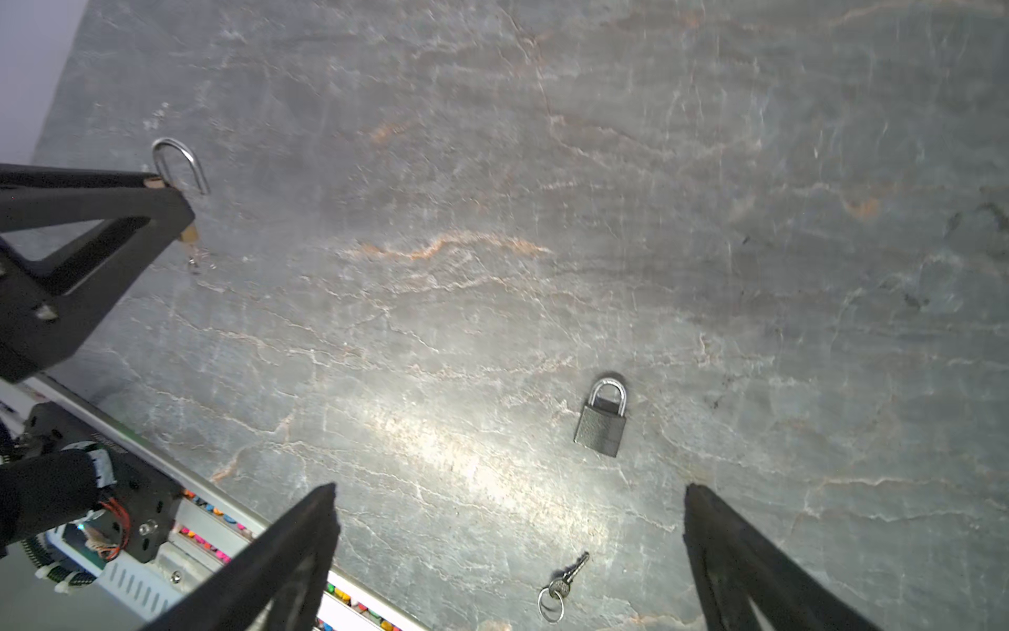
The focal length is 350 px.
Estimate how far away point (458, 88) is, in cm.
31.1
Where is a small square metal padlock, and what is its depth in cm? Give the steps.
Location: (600, 429)
Edge pixels: (581, 407), (626, 420)
Size in the image = √((626 − 581)² + (420 − 407)²) = 47 px
Physical size ≈ 3.3 cm
Distance = focal length × physical size / size in the image = 350 × 3.3 / 47 = 24.6 cm
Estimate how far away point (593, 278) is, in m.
0.278
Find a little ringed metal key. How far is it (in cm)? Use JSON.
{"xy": [563, 584], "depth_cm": 26.6}
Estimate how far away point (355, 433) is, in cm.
30.7
